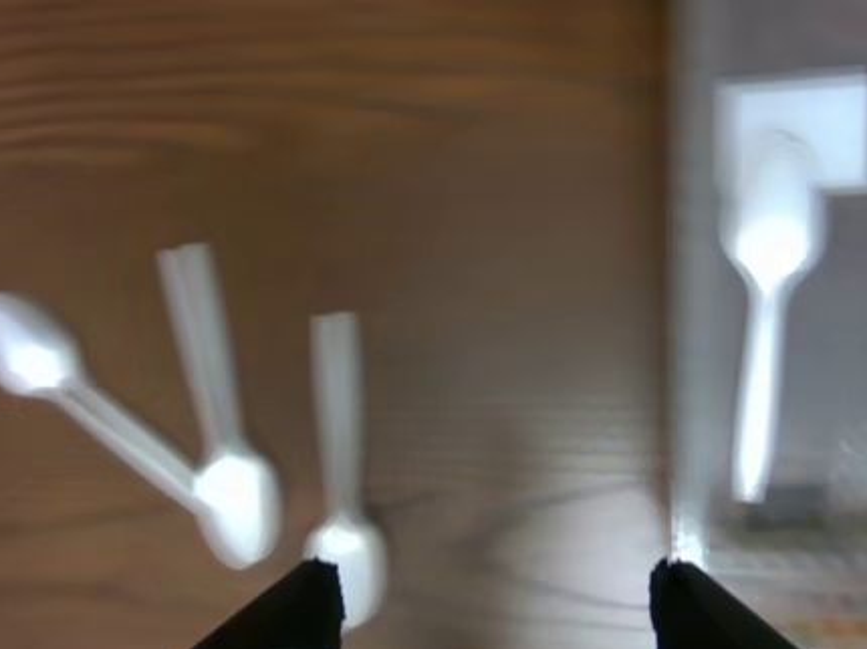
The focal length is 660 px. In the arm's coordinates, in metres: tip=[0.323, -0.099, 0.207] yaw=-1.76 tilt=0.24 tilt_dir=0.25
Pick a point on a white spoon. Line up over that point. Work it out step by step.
White spoon: at (21, 345)
Where the gripper would land: (536, 323)
Offset right in the image: about -0.274 m
Offset up in the image: about -0.020 m
Image right, in the arm's axes = (cos(yaw), sin(yaw)) = (cos(-1.76), sin(-1.76)) = (-0.188, -0.982)
Image up, in the arm's axes = (-sin(yaw), cos(yaw)) = (0.982, -0.188)
Move = offset right * image right + offset up * image up = -0.274 * (-0.188, -0.982) + (-0.020) * (0.982, -0.188) = (0.032, 0.273) m
Goal = tip + move = (0.323, -0.099) + (0.032, 0.273) = (0.355, 0.174) m
Distance to move = sqrt(0.032^2 + 0.273^2) = 0.275 m
Lined up before the move (within 0.02 m)? 0.275 >= 0.02, so no
